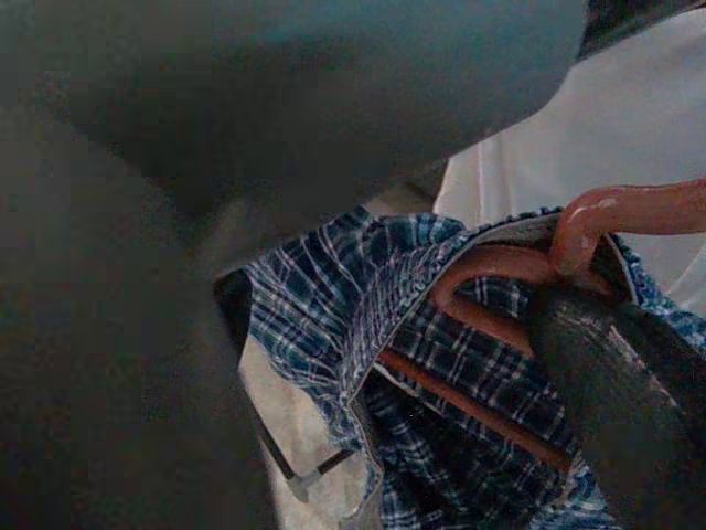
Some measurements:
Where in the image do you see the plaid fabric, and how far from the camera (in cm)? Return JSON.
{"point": [331, 298], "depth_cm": 15.1}

